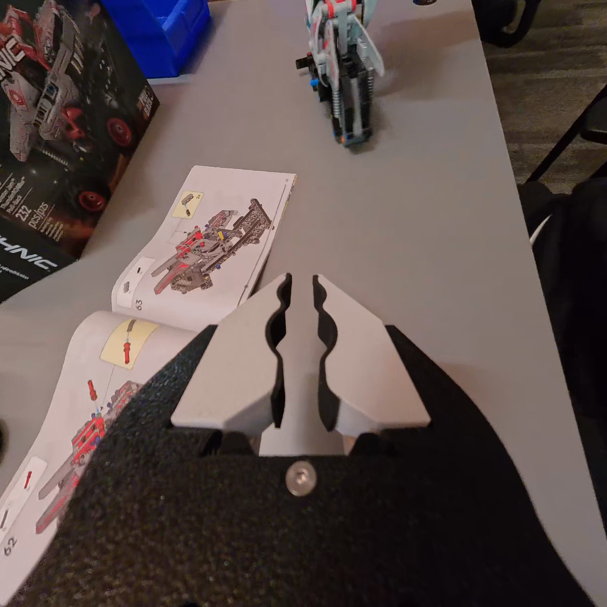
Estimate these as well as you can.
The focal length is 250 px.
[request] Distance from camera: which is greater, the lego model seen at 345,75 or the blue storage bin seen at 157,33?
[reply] blue storage bin
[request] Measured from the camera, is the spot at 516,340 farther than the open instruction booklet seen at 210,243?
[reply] no
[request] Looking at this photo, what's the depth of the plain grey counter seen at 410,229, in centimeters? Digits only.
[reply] 23.7
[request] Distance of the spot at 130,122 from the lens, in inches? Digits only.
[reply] 12.5
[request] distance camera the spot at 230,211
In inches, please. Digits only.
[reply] 10.7
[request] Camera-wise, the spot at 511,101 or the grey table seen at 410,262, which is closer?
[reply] grey table seen at 410,262
